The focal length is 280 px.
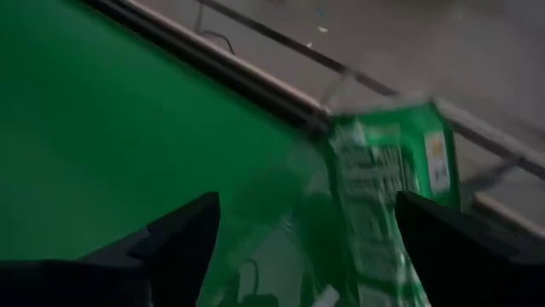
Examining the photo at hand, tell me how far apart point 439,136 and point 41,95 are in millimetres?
324

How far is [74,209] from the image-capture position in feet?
0.669

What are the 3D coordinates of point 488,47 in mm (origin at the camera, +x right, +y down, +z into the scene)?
(1283, -654, 1658)

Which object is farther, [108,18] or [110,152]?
[108,18]

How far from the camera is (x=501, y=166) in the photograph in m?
0.245

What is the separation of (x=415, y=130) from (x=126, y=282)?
0.136 m

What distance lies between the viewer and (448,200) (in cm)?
14.1

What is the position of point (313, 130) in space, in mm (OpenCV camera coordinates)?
(34, -23, 247)

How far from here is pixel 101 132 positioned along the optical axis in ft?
0.781

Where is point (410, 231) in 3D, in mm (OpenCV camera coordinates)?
(46, 26, 94)

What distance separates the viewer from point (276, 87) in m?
0.256

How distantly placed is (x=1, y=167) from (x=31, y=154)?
0.021m

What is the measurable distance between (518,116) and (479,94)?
8.02 inches

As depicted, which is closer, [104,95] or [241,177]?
[241,177]

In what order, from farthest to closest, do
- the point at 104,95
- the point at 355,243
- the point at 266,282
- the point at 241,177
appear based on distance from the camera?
1. the point at 104,95
2. the point at 241,177
3. the point at 266,282
4. the point at 355,243

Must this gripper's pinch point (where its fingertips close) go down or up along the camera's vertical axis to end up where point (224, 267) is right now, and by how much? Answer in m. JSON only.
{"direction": "down", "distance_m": 0.058}

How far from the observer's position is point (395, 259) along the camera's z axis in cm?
13.6

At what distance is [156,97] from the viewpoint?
0.858ft

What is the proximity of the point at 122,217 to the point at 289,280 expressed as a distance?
12.9 centimetres

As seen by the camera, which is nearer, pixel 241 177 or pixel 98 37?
pixel 241 177

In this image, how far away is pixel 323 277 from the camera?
0.628ft

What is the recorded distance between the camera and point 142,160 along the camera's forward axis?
228mm

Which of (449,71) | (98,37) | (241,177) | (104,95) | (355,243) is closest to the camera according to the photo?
(355,243)

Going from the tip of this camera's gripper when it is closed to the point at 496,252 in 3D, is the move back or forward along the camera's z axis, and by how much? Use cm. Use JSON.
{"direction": "back", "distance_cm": 4.8}

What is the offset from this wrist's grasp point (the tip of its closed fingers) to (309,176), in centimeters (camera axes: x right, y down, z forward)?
(1.8, -0.2, 12.1)

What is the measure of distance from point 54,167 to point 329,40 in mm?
1626

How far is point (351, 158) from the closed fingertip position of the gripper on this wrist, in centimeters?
5.0
